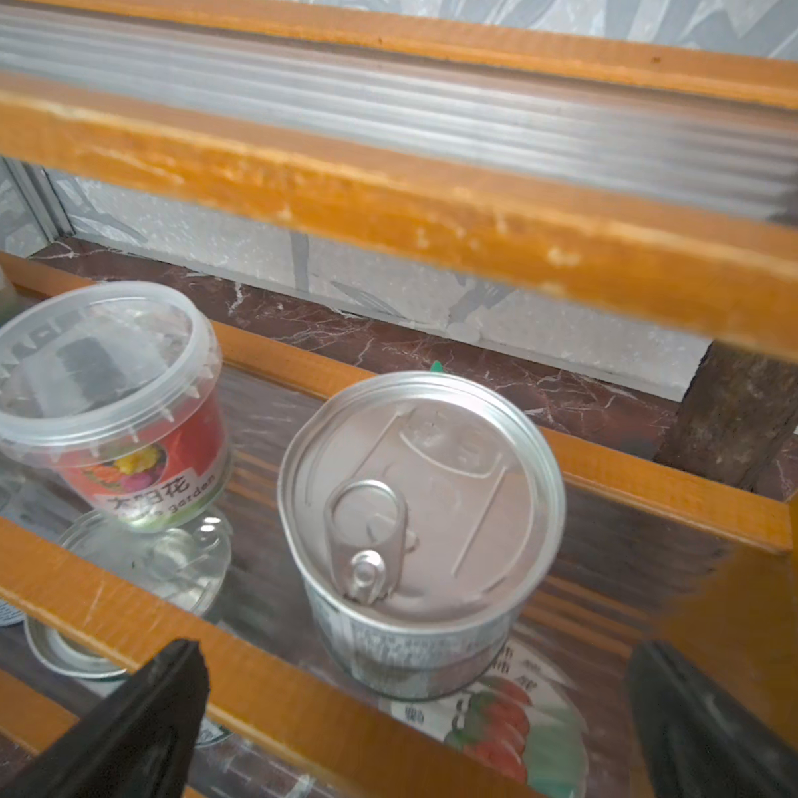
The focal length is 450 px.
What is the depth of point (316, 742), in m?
0.129
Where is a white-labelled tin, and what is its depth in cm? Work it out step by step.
Pixel: (423, 500)
Edges: (302, 573), (562, 483)
Apparent span = sqrt((562 - 302)**2 + (573 - 483)**2) = 275 px
Actual span ~ 7.0 cm
Depth = focal length * actual span / apparent span = 450 * 7.0 / 275 = 11.5 cm
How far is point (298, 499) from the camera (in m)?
0.118
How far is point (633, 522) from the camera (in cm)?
18.4
